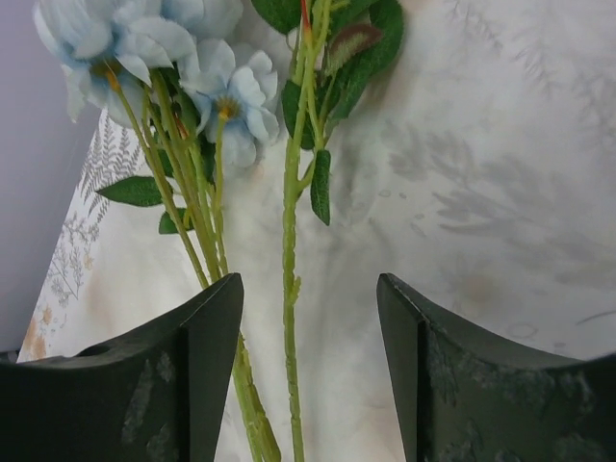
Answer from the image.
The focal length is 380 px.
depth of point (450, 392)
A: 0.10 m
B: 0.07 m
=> B
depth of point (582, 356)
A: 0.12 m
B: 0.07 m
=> A
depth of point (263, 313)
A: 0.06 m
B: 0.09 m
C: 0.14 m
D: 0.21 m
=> D
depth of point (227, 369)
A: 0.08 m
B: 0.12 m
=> B
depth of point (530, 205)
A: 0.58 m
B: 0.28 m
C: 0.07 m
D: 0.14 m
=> D
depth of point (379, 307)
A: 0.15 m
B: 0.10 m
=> A
